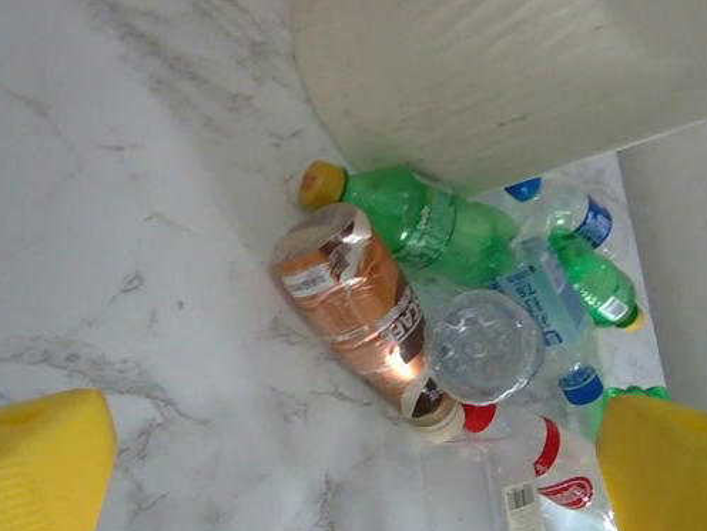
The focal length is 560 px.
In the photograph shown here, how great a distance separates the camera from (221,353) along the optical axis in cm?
29.5

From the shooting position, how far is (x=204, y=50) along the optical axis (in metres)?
0.337

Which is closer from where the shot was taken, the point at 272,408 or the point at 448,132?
the point at 272,408

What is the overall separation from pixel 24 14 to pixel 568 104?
0.928 ft

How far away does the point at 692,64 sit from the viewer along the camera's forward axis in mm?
257

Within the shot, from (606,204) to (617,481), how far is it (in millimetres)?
668

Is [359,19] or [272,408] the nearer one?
[272,408]

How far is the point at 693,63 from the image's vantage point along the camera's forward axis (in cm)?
25.6

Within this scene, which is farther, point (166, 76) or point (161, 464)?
point (166, 76)

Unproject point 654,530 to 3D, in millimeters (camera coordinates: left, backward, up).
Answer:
(-43, -80, -38)

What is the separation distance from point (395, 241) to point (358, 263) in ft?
0.216

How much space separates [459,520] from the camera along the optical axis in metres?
0.350

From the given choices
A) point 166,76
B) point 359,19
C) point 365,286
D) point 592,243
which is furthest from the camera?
point 592,243

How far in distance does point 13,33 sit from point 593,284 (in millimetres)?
458

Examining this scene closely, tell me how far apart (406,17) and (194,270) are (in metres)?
0.183

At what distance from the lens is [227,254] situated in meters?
0.312

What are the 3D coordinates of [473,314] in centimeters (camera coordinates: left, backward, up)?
(-6.6, -30.9, -2.7)

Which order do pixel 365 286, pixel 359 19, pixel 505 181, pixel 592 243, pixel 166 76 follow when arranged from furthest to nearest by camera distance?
pixel 592 243
pixel 505 181
pixel 359 19
pixel 166 76
pixel 365 286

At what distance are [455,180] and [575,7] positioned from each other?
0.478 ft

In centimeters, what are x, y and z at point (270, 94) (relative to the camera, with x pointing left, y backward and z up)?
(5.5, -36.4, 11.2)

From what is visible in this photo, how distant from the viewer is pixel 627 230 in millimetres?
717

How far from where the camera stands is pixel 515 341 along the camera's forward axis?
301 mm

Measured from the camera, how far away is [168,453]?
0.864ft
